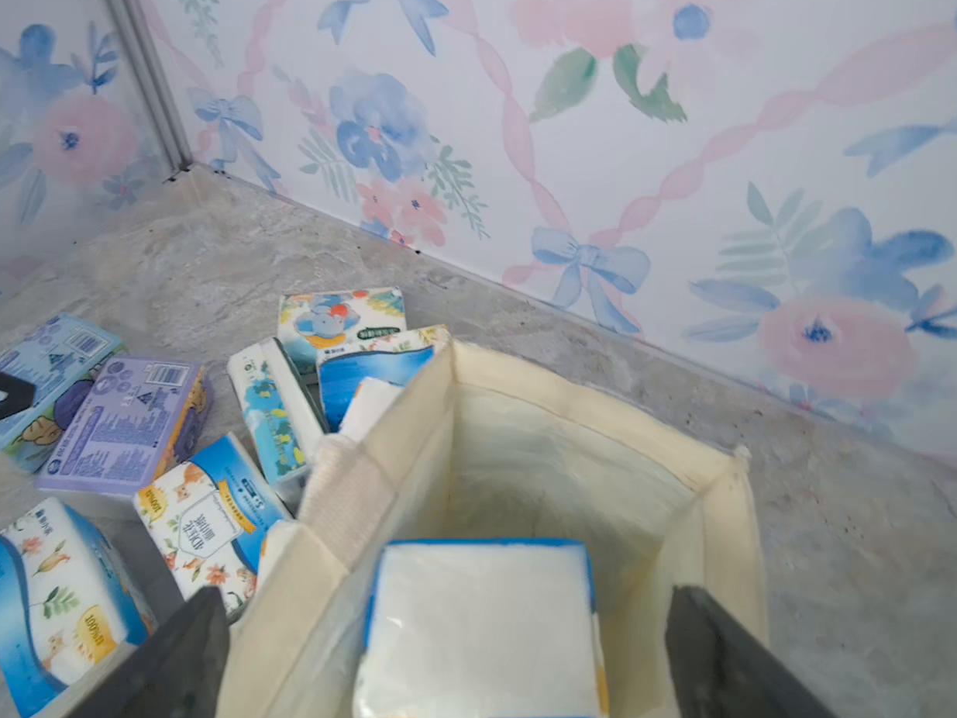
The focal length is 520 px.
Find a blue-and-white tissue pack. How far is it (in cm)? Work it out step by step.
Pixel: (479, 691)
Endpoints: (361, 657), (601, 652)
Span in pixels = √((601 - 361)² + (657 - 652)²) = 240 px
True span ≈ 8.9 cm
Distance from the camera = focal length × true span / span in pixels = 520 × 8.9 / 240 = 19.3 cm
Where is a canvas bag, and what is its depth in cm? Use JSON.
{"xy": [500, 451], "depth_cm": 29.5}
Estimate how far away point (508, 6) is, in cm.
50.3
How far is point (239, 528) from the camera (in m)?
0.410
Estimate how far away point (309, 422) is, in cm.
45.0
